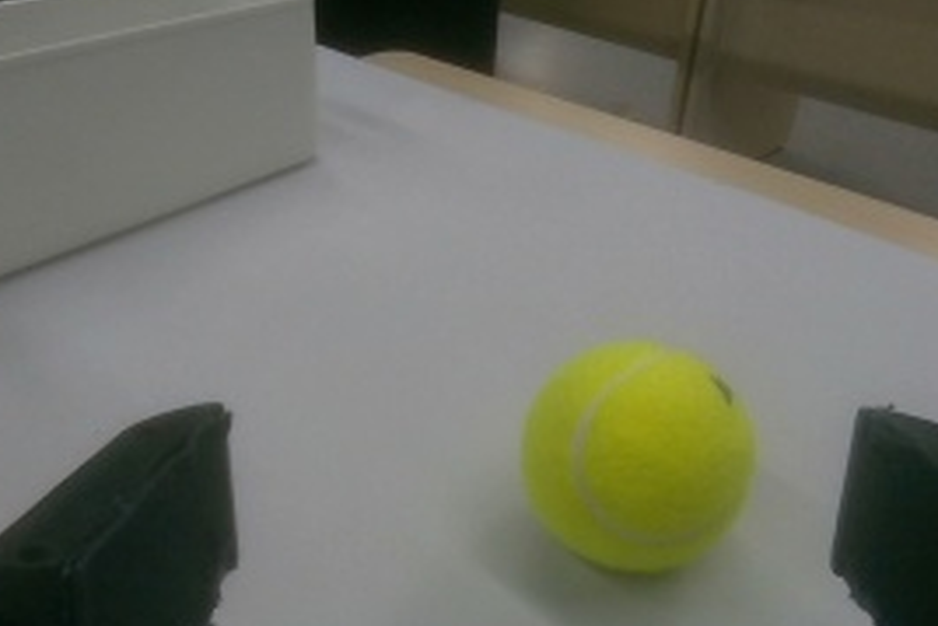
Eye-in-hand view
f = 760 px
The real-world width of the ball is close to 63 millimetres.
The estimated distance from the ball located at (638, 456) to the bin located at (40, 131) is 302 millimetres.
The photo places the bin at a depth of 335 millimetres.
